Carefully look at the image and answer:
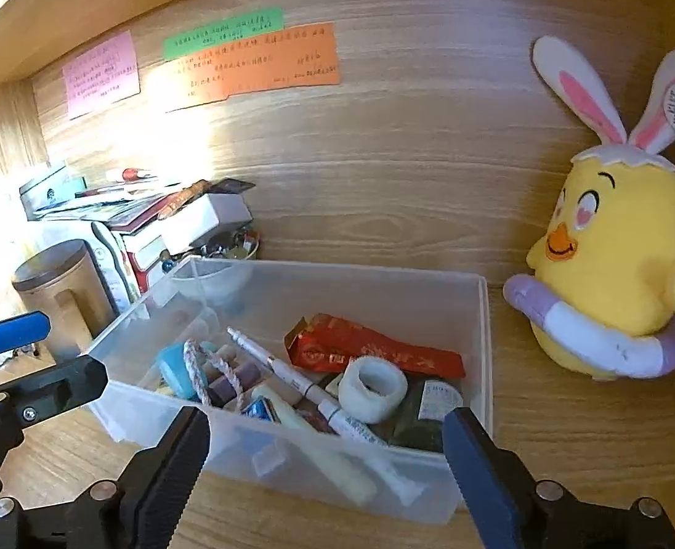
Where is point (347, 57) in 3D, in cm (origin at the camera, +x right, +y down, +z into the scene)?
(1.1, -20.4, 31.6)

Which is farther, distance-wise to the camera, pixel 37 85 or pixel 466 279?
pixel 37 85

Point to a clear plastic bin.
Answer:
(362, 296)

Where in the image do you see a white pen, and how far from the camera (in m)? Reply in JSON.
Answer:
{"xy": [288, 373], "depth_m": 0.260}

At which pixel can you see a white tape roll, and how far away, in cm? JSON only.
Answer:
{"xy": [372, 389], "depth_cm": 22.7}

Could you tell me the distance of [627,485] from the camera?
0.17m

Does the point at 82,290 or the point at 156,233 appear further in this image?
the point at 156,233

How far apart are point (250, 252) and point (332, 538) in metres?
0.28

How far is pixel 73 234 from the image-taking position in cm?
32.1

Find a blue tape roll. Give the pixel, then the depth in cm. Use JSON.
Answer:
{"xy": [175, 367], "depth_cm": 22.8}

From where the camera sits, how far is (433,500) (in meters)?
0.16

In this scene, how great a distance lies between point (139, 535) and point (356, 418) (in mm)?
178

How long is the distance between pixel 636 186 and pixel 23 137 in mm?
708

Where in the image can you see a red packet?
(368, 349)

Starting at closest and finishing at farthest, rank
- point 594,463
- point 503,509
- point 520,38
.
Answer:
point 503,509, point 594,463, point 520,38

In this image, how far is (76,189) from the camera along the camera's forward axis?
1.435ft

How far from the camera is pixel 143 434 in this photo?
0.22 m

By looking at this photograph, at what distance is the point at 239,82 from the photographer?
1.150 ft

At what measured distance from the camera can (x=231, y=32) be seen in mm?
322

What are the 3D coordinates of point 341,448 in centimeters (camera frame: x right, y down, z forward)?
(0.2, 7.4, 15.2)

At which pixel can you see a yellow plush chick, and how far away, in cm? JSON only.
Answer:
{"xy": [621, 278], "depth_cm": 19.2}

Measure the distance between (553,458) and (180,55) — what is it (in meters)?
0.50

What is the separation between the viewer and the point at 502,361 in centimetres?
28.4
